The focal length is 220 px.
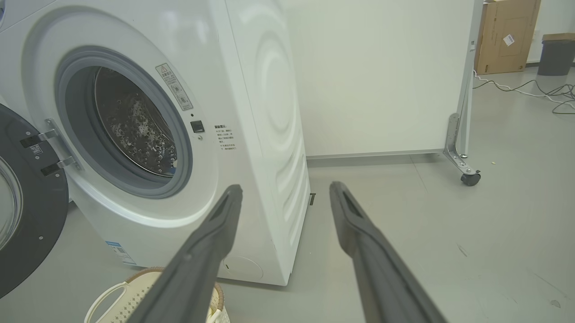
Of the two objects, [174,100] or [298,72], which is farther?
[298,72]

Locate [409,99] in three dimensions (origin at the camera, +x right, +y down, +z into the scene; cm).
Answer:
(50.2, -24.9, 91.1)

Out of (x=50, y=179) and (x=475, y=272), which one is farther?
(x=475, y=272)

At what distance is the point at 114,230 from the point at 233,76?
607mm

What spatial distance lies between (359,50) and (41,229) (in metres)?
1.092

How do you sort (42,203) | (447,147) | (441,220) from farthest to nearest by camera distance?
1. (447,147)
2. (441,220)
3. (42,203)

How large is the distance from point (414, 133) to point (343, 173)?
356 millimetres

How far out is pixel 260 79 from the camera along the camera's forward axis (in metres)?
0.436

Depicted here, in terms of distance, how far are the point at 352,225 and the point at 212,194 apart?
1.401 ft

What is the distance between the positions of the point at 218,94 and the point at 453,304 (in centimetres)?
67.7

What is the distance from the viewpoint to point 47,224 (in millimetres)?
486

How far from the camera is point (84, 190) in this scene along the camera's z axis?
0.566m

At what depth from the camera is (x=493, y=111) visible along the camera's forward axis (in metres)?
1.415

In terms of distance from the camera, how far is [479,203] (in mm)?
754

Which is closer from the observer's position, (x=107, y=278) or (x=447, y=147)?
(x=107, y=278)

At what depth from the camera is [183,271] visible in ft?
0.213

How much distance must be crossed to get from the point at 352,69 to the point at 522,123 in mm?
1122

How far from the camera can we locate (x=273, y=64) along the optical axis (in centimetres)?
50.1

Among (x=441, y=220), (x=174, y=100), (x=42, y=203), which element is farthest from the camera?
(x=441, y=220)

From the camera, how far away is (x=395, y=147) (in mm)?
1016

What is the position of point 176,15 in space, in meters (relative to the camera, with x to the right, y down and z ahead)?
(-0.158, -0.205, 0.307)

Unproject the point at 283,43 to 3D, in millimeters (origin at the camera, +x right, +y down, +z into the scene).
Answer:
(-12, -300, 567)

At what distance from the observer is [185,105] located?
0.394 meters
